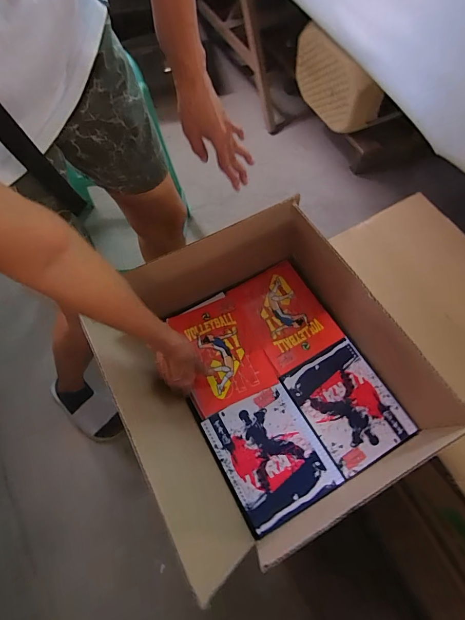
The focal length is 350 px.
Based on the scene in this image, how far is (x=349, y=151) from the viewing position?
56.03 inches

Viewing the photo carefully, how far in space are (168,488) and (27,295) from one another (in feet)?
3.299

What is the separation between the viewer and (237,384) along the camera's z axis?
0.647 m

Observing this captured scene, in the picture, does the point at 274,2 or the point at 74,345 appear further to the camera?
the point at 274,2

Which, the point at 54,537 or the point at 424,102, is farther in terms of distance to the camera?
the point at 54,537

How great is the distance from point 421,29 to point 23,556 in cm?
146.3

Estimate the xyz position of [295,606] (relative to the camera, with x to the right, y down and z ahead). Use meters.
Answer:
(0.144, 0.681, 0.814)

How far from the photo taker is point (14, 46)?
315mm

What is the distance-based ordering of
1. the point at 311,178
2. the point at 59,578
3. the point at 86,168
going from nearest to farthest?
the point at 86,168 → the point at 59,578 → the point at 311,178

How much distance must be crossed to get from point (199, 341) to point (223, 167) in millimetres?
319

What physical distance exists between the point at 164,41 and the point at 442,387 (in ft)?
1.821

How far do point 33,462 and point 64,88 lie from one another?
100.5cm

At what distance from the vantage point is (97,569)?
92.0cm

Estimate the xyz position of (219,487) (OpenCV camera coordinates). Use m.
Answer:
(-0.020, 0.286, 0.572)

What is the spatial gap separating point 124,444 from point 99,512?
9.54 inches

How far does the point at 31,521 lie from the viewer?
3.134 feet

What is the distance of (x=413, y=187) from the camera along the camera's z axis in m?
1.313

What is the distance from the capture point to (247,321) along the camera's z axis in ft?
2.285

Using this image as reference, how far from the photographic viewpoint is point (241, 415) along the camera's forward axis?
627 millimetres

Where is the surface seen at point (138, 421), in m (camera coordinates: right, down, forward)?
(-0.130, 0.154, 0.491)

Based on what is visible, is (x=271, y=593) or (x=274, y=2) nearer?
(x=271, y=593)

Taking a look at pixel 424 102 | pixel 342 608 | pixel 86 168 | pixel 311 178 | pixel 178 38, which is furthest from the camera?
pixel 311 178

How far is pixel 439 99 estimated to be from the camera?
63.5cm
